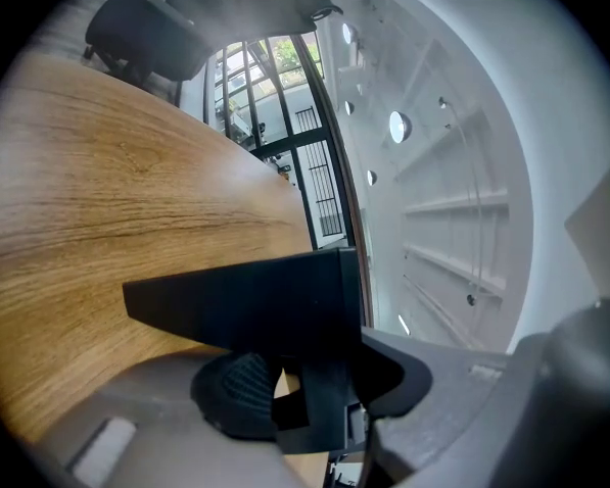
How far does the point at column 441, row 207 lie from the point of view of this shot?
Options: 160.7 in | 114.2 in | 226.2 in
114.2 in
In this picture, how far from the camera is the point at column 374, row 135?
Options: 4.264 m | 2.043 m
4.264 m
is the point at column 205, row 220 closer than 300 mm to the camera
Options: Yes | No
Yes
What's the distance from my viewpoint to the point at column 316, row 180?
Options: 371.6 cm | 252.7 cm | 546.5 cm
546.5 cm
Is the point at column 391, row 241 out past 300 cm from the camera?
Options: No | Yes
Yes
